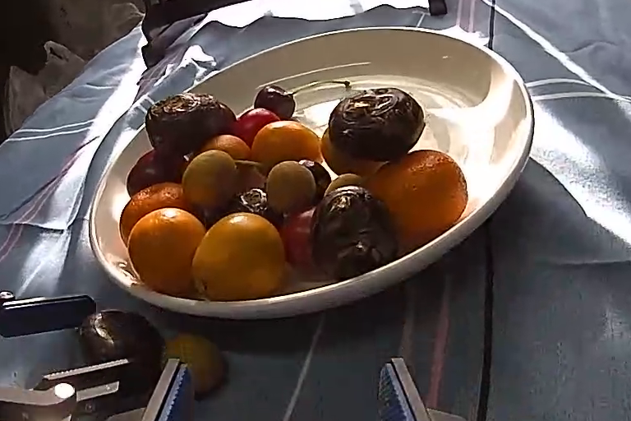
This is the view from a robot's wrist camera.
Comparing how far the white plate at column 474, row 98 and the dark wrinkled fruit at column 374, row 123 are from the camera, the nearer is the dark wrinkled fruit.
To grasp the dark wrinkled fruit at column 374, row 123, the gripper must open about 1.7 inches.
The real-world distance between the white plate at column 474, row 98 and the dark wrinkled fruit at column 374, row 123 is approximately 4.3 inches.
